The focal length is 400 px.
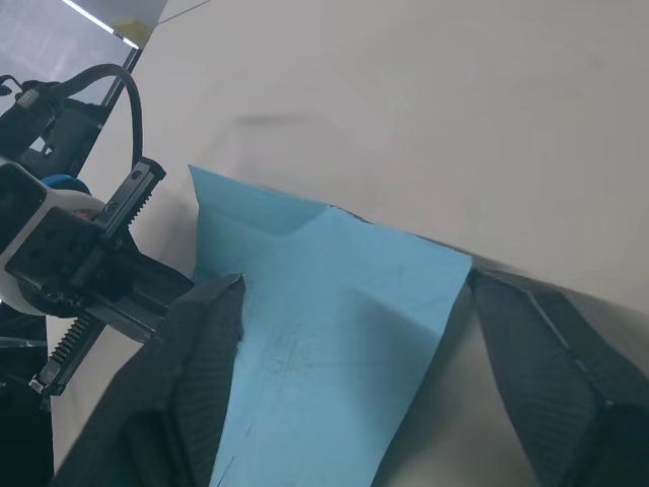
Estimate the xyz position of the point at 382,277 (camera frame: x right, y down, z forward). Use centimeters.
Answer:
(1.7, 1.1, 11.8)

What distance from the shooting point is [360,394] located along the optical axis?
109 millimetres

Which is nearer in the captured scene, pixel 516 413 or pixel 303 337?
pixel 516 413

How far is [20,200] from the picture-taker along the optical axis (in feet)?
0.547

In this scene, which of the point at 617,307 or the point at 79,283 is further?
the point at 79,283

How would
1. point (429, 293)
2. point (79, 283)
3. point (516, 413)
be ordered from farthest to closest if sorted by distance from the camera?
point (79, 283) > point (429, 293) > point (516, 413)

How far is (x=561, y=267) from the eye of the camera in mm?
91

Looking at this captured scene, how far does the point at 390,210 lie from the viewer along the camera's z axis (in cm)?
13.1

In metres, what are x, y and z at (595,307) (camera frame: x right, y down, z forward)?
(0.058, 0.014, 0.084)

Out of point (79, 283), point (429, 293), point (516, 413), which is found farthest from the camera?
point (79, 283)

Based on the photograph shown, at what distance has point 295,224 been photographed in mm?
156

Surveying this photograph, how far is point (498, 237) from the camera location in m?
0.103

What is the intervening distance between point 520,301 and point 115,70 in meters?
0.211

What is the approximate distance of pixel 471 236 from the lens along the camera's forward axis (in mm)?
108

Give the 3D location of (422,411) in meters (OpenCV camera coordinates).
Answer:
(0.024, 0.041, 0.096)

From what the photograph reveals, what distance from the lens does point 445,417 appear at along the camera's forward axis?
0.092 metres

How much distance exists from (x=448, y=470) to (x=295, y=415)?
0.170ft

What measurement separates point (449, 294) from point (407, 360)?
0.067ft

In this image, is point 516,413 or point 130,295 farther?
point 130,295

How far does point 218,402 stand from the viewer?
3.13 inches

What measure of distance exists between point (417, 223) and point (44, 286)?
147 mm

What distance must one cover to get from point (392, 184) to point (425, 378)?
2.55 inches
